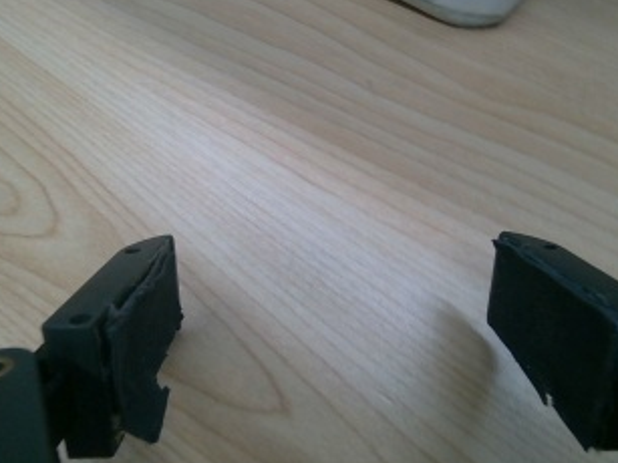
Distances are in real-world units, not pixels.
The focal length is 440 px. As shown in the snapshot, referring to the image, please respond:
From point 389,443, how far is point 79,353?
69 millimetres

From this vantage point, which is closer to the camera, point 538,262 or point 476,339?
point 538,262

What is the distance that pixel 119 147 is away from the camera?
13.3 cm

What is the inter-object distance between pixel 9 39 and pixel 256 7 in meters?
0.092

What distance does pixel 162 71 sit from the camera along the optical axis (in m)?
0.151

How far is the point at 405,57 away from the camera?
16.0cm

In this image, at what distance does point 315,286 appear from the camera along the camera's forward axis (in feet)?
0.374

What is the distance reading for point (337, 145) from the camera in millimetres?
137

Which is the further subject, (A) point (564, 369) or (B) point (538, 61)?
(B) point (538, 61)

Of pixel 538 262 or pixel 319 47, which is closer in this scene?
pixel 538 262

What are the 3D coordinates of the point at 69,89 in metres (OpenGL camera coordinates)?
(-0.081, 0.048, -0.144)

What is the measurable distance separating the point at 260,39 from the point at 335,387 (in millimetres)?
126

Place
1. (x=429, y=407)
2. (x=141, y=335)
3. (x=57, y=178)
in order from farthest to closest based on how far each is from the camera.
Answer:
(x=57, y=178)
(x=429, y=407)
(x=141, y=335)

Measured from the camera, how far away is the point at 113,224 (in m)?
0.120

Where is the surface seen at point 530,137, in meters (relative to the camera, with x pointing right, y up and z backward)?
(0.072, 0.031, -0.143)

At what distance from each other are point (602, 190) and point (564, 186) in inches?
0.46

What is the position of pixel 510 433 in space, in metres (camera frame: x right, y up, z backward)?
(0.045, -0.045, -0.099)

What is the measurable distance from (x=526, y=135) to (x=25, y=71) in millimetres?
170

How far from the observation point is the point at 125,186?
0.415 ft

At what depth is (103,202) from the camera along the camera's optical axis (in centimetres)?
12.4

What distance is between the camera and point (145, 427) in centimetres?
7.2

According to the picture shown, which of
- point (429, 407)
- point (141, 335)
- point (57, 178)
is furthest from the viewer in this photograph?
point (57, 178)
